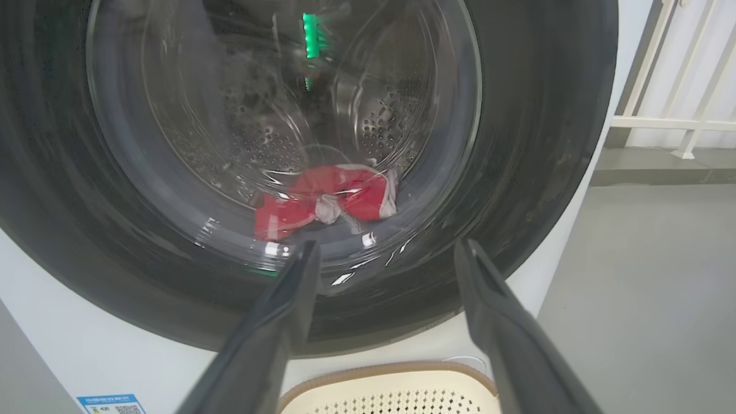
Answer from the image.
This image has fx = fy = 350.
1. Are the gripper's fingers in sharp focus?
No, the dark fingers in the foreground look blurry.
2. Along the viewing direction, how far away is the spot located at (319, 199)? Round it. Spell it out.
forty centimetres
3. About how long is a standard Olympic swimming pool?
50 metres
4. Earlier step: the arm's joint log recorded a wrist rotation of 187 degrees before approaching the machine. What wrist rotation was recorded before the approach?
187 degrees
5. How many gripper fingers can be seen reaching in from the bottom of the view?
Two
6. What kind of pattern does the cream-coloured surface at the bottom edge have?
It is covered with rows of small round holes.
